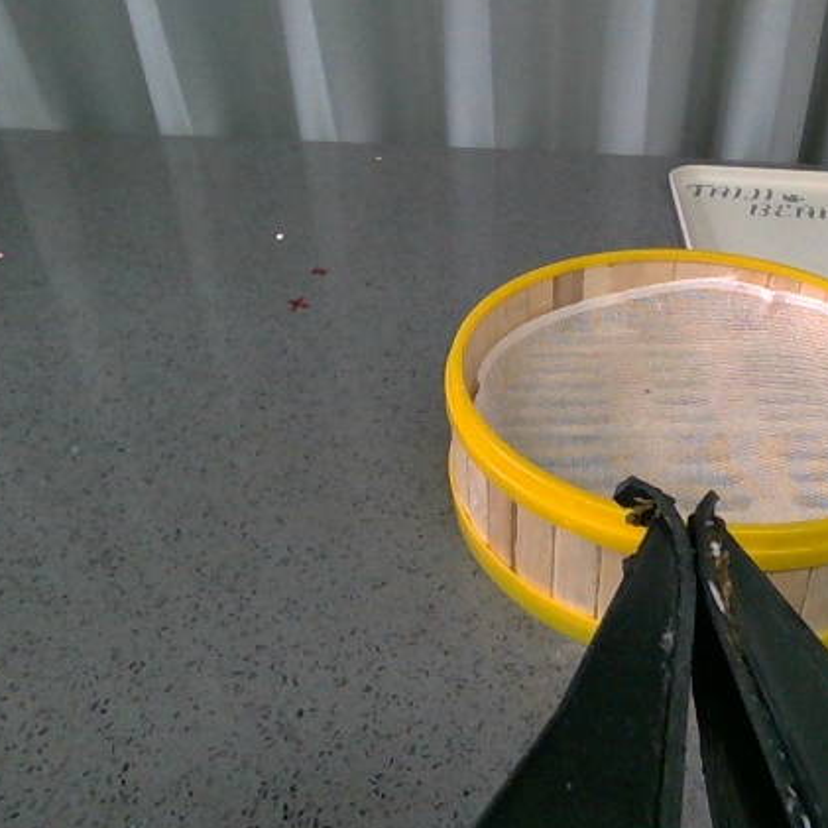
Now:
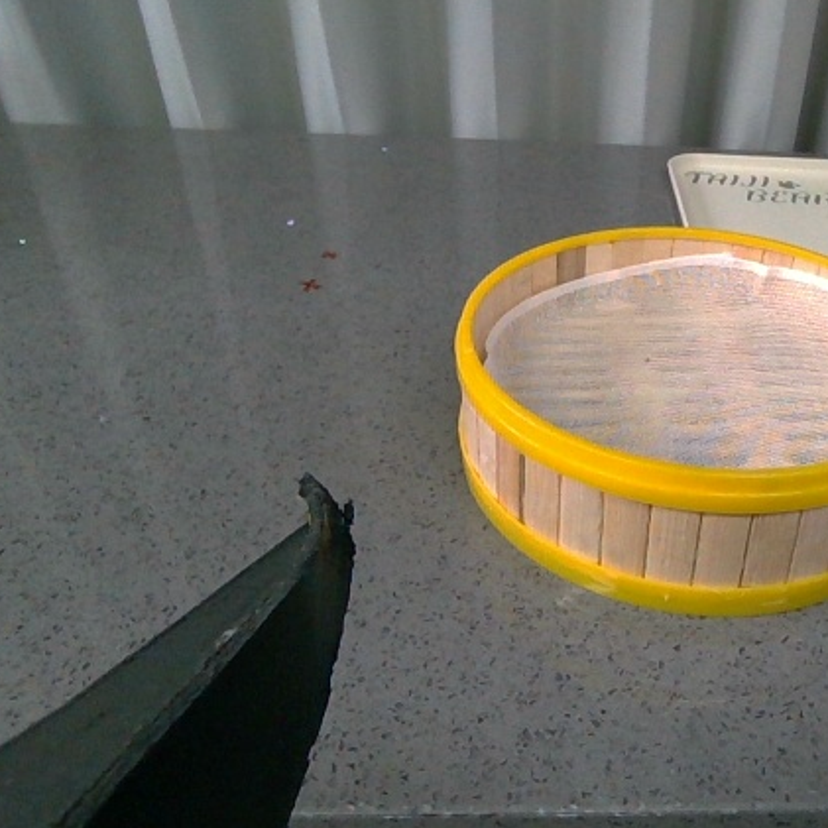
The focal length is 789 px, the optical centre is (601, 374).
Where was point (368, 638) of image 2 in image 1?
[348, 698]
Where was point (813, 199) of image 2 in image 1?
[818, 214]
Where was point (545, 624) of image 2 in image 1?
[538, 683]
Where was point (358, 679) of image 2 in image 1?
[336, 746]
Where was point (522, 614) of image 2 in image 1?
[513, 672]
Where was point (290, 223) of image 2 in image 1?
[279, 236]
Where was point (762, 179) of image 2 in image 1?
[765, 193]
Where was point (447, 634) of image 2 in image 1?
[433, 694]
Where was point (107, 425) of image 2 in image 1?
[79, 457]
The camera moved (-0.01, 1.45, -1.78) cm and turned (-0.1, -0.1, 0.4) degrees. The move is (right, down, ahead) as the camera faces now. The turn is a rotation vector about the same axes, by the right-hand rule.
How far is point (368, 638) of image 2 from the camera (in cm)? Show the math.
Same point in image 1: (348, 698)
Lens distortion: small
Without the rotation = (348, 698) rotated by (0.1, 0.1, -0.4) degrees = (352, 698)
Shift in y = 698 − 638 = 60 px
Pixels from centre = 698 − 374 = 324 px
Depth = (focal length × move down − pixels from centre × move ahead) ÷ shift = (789 × 1.45 − 324 × (-1.78)) ÷ 60 = (1144.05 − (-576.72)) ÷ 60 = 1720.77 ÷ 60 = 28.7 cm
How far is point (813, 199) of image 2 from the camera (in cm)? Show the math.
Same point in image 1: (818, 214)
Lens distortion: small
Without the rotation = (818, 214) rotated by (0.1, 0.1, -0.4) degrees = (818, 211)
Shift in y = 211 − 199 = 12 px
Pixels from centre = 211 − 374 = -163 px
Depth = (focal length × move down − pixels from centre × move ahead) ÷ shift = (789 × 1.45 − (-163) × (-1.78)) ÷ 12 = (1144.05 − 290.14) ÷ 12 = 853.91 ÷ 12 = 71.2 cm
